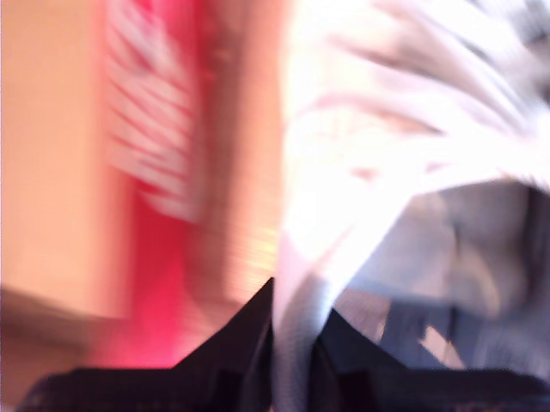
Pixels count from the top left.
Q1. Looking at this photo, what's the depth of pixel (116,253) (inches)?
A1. about 9.5 inches

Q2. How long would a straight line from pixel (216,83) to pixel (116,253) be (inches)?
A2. about 4.7 inches

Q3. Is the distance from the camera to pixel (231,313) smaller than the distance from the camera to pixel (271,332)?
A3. no

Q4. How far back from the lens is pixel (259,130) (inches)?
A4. about 8.2 inches

